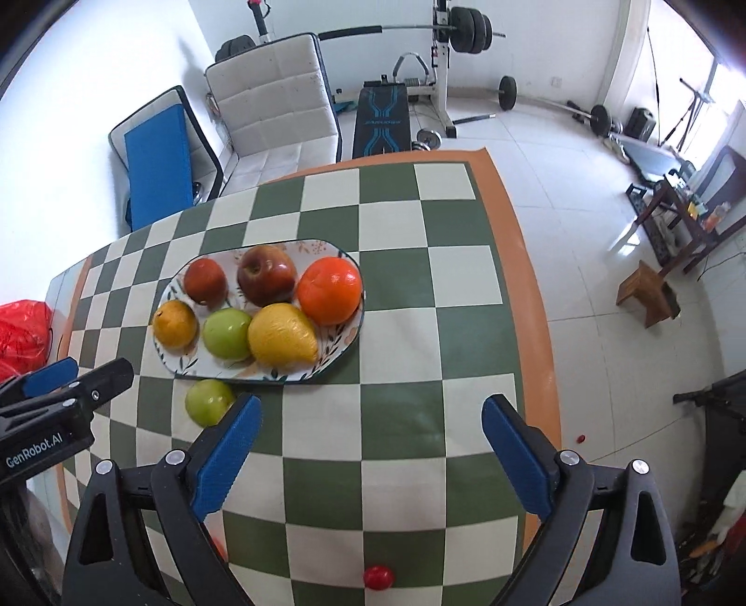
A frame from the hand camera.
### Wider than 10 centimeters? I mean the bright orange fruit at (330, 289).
Nope.

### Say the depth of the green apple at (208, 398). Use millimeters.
238 millimeters.

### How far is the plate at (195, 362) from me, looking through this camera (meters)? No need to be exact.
0.28 meters.

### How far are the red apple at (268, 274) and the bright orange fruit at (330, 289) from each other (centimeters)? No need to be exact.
7 centimeters.

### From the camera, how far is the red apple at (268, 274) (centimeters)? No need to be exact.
26 centimeters.

